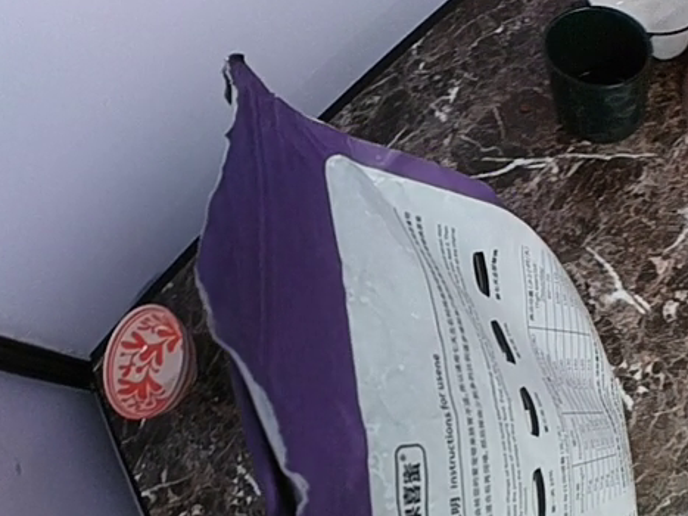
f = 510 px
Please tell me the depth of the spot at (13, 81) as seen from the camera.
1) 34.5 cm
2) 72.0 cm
1
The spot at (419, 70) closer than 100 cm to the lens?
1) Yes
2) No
1
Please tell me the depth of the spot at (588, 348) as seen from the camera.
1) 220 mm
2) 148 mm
1
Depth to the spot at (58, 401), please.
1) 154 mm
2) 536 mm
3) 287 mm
2
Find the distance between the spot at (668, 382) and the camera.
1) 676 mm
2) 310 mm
2
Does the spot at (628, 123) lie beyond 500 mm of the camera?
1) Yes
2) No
2
